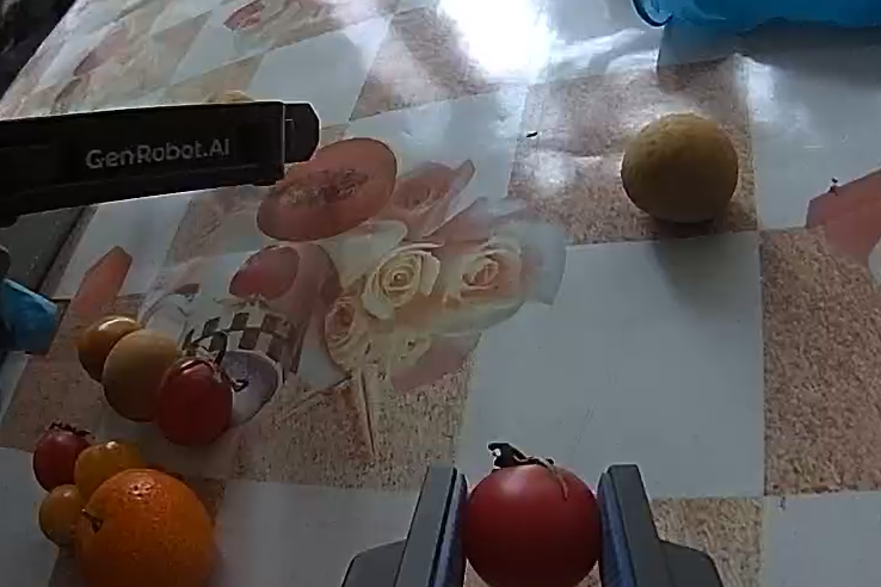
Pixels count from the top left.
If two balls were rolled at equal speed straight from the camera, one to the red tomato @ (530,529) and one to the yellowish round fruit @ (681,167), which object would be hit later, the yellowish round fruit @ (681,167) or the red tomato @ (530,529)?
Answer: the yellowish round fruit
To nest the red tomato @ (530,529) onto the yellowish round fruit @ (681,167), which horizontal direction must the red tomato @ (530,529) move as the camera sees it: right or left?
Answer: right
